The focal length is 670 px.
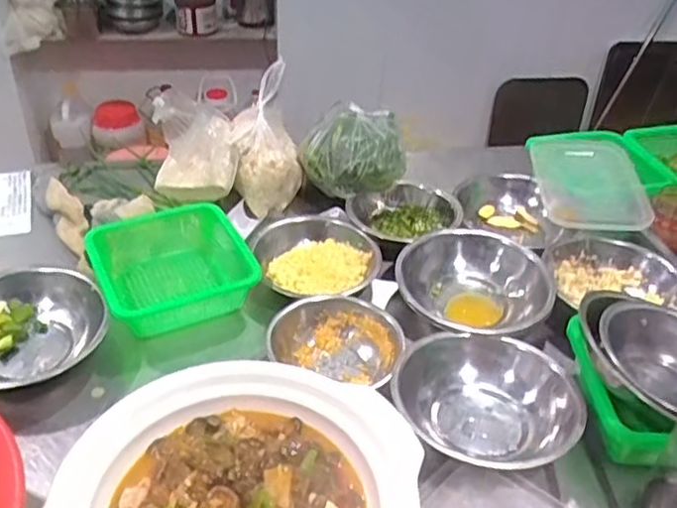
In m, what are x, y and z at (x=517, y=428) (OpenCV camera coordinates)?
(0.183, 0.178, 0.687)

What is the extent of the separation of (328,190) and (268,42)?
4.160ft

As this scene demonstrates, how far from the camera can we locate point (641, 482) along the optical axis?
0.651 meters

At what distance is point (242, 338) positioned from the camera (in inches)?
31.14

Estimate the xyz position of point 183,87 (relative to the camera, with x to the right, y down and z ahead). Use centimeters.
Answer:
(-50.7, -54.4, 220.3)

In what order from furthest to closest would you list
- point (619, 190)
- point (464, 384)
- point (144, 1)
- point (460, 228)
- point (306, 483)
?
point (144, 1) → point (619, 190) → point (460, 228) → point (464, 384) → point (306, 483)

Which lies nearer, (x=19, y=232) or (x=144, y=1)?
(x=19, y=232)

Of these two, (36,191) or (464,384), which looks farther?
(36,191)

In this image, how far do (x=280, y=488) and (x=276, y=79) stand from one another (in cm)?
62.6

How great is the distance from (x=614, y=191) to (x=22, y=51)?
190.3cm

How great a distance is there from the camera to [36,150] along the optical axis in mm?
2381

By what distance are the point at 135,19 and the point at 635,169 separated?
165.5 centimetres

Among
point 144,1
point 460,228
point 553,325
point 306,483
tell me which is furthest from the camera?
point 144,1

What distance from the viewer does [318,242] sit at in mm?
888

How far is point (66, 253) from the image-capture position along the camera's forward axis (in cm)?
88.8

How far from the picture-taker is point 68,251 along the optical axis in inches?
34.99

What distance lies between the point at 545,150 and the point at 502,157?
0.392 feet

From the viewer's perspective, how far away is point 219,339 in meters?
0.780

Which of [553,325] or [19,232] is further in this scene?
[19,232]

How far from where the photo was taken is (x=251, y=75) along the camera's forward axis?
2.102 metres

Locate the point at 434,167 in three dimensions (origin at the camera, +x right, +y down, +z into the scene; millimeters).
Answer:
(164, -148, 1146)

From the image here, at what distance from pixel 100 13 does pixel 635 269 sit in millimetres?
1831

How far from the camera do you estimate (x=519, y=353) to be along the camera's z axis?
2.402ft
